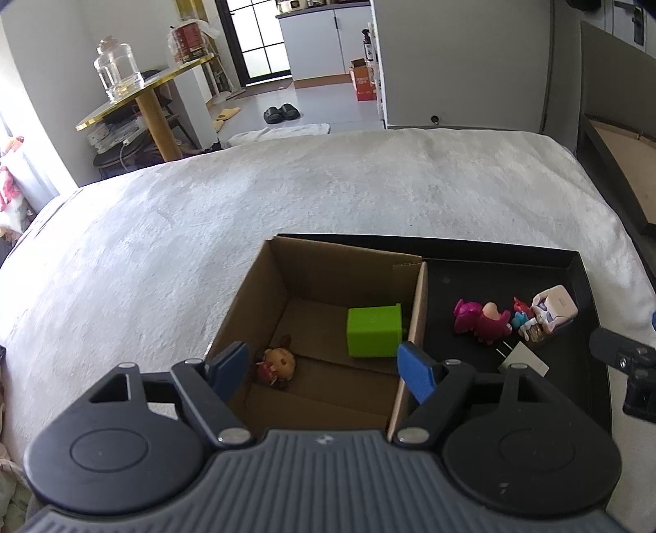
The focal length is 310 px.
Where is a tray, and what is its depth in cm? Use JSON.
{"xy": [474, 271], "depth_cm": 33.7}
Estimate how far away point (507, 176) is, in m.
0.451
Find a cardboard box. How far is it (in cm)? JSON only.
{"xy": [361, 76], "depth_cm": 174.4}
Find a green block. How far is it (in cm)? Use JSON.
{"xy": [374, 330], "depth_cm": 25.3}
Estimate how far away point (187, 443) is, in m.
0.054
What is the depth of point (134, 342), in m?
0.360
